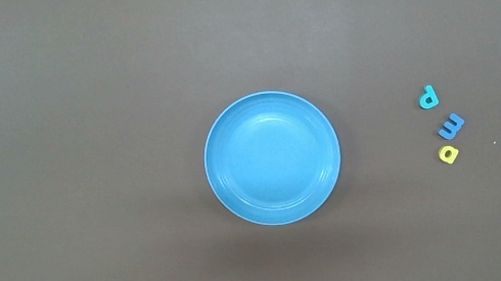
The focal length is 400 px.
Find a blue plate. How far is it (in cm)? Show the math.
Pixel: (271, 147)
Edges: (205, 157), (339, 157)
Span in the image = 339 - 205 = 134 px
Actual span ≈ 19.7 cm
Distance from the camera = focal length × actual span / span in the image = 400 × 19.7 / 134 = 58.8 cm
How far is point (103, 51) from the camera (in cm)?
57.9
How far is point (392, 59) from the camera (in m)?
0.57
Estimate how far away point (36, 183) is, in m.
0.62
